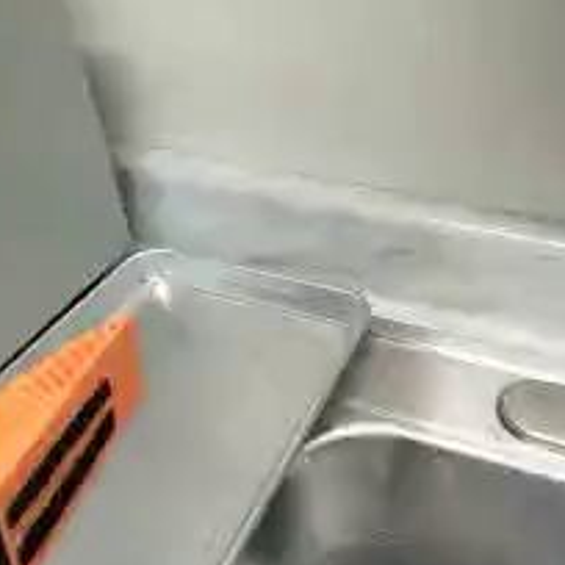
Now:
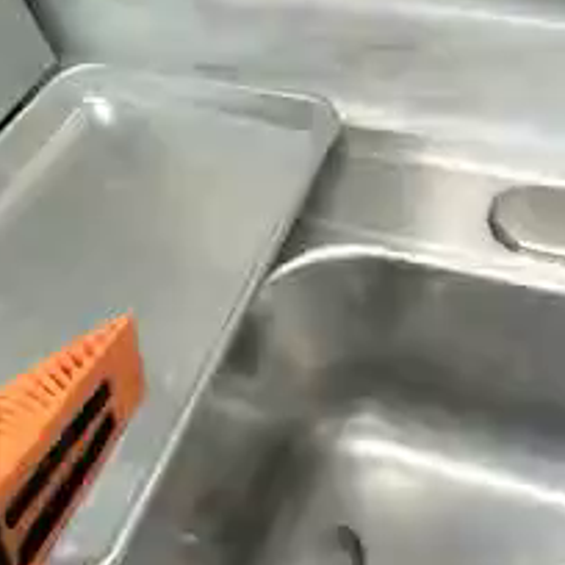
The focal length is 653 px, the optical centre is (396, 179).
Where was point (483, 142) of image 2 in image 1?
[493, 340]
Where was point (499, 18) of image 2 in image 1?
[510, 236]
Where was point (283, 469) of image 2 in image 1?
out of view
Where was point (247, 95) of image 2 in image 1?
[292, 286]
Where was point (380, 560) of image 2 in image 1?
out of view
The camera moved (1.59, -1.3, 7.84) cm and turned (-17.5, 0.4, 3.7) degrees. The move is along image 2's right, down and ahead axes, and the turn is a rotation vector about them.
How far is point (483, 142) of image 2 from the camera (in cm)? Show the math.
Same point in image 1: (493, 340)
Lens distortion: small
Without the rotation = (493, 340) rotated by (17.5, -0.4, -3.7) degrees = (489, 131)
Shift in y = 131 - 142 = -11 px
Pixels from centre = 131 - 179 = -48 px
Depth = (focal length * move down - pixels from centre * move ahead) / shift = (653 * (-1.3) - (-48) * 7.84) / (-11) = (-848.9 - (-376.32)) / (-11) = -472.58 / (-11) = 43.0 cm
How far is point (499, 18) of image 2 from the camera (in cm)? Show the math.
Same point in image 1: (510, 236)
Lens distortion: small
Without the rotation = (510, 236) rotated by (17.5, -0.4, -3.7) degrees = (505, 27)
Shift in y = 27 - 18 = 9 px, too small to triangulate
Depth by eye: about 39.8 cm
